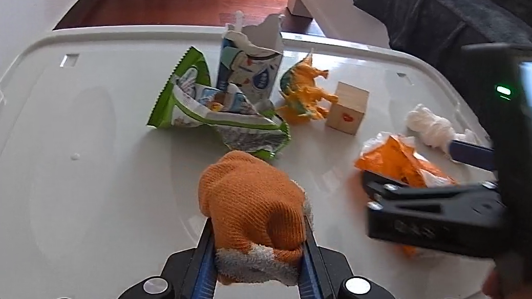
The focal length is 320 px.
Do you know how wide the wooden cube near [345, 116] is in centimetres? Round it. It measures about 3 cm.
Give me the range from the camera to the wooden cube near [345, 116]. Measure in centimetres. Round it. 30 cm, roughly.
